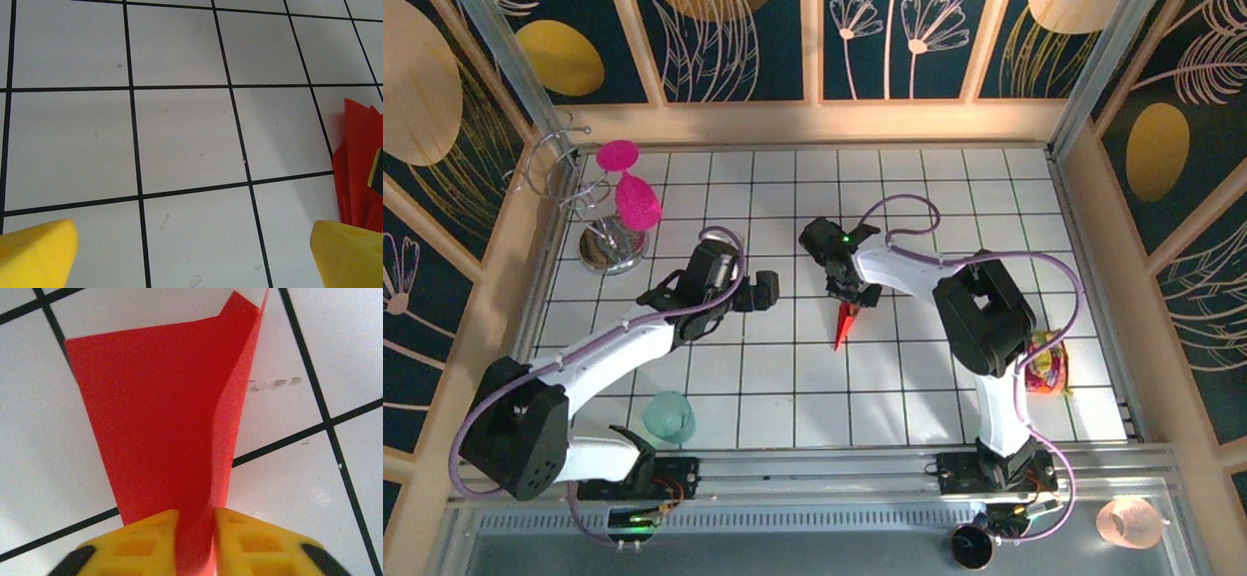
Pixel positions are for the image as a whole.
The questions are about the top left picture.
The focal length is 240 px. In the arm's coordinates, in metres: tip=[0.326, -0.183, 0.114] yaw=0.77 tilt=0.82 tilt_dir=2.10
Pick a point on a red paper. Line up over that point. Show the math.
Red paper: pixel (359, 168)
Spot straight below the gripper: (160, 228)
Error right in the picture: about 0.200 m
Error up in the picture: about 0.057 m
Picture right, in the arm's axes = (cos(yaw), sin(yaw)) = (cos(0.77), sin(0.77)) = (0.718, 0.696)
Picture up, in the arm's axes = (-sin(yaw), cos(yaw)) = (-0.696, 0.718)
Move = error right * picture right + error up * picture up = 0.200 * (0.718, 0.696) + 0.057 * (-0.696, 0.718) = (0.104, 0.180) m
Target = tip + move = (0.326, -0.183) + (0.104, 0.180) = (0.430, -0.003) m
Length of the move = sqrt(0.104^2 + 0.180^2) = 0.208 m
Lined up before the move (within 0.02 m)? 0.208 >= 0.02, so no
